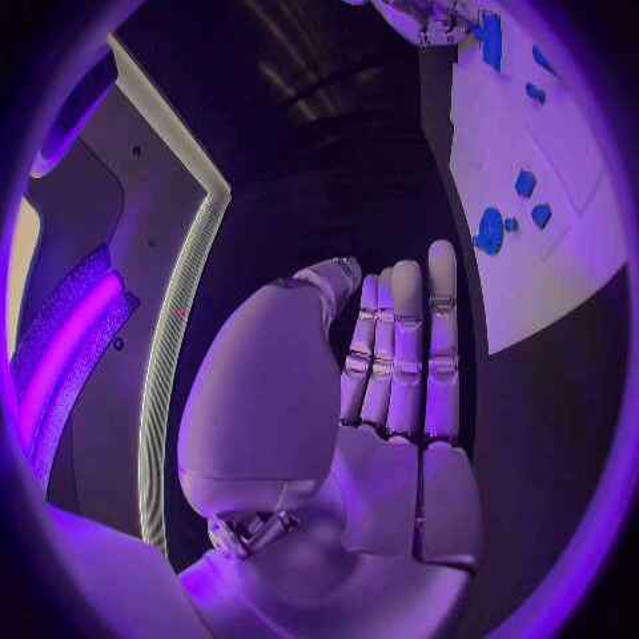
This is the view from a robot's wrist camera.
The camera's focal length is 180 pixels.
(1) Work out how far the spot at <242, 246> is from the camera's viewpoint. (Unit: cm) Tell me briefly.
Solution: About 116 centimetres.
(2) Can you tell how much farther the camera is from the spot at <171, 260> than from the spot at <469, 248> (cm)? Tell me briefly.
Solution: Close to 91 centimetres.
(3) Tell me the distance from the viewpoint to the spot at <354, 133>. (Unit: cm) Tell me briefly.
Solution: Looks like 97 centimetres.
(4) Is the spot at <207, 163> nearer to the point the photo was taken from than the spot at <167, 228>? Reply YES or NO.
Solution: NO.
